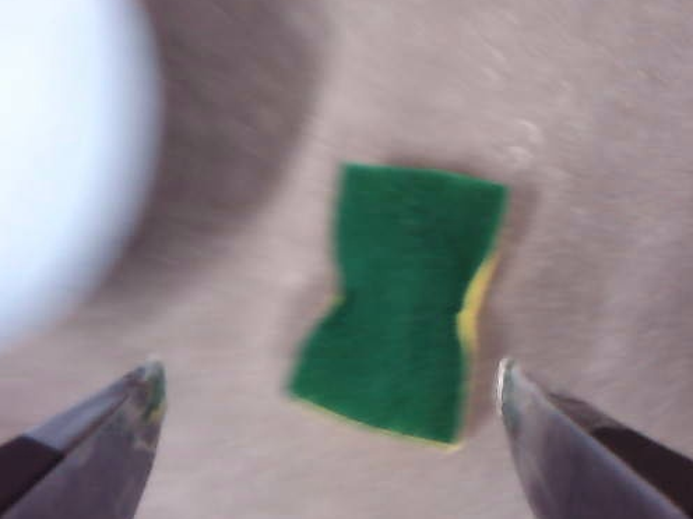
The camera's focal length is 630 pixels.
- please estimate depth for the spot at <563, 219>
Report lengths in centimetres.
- About 25.7 centimetres.
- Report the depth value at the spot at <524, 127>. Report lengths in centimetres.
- About 27.1 centimetres.
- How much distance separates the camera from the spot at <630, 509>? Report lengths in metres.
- About 0.069 metres.
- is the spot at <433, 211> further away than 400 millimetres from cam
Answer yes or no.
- No.
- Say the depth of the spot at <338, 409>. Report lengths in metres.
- About 0.236 metres.
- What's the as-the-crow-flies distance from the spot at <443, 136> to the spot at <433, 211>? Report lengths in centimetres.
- About 5.8 centimetres.
